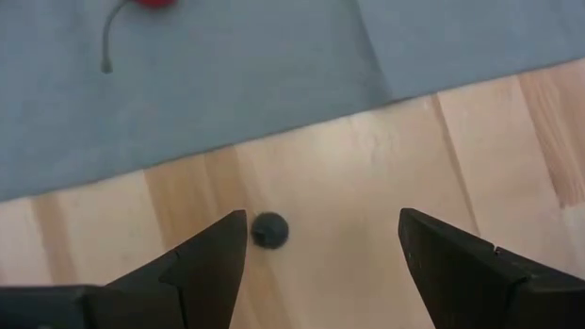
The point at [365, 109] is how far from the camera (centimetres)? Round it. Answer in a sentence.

The camera is separated from the point at [365, 109] by 14 cm.

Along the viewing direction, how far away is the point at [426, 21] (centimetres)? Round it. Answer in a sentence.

The point at [426, 21] has a depth from the camera of 14 cm.

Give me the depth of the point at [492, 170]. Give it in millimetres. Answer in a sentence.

From where the picture was taken, the point at [492, 170] is about 143 mm away.

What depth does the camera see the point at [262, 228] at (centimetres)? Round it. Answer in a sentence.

From the lens, the point at [262, 228] is about 12 cm away.

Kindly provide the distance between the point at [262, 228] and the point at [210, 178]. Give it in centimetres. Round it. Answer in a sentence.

The point at [262, 228] and the point at [210, 178] sit about 3 cm from each other.

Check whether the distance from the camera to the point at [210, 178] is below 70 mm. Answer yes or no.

No

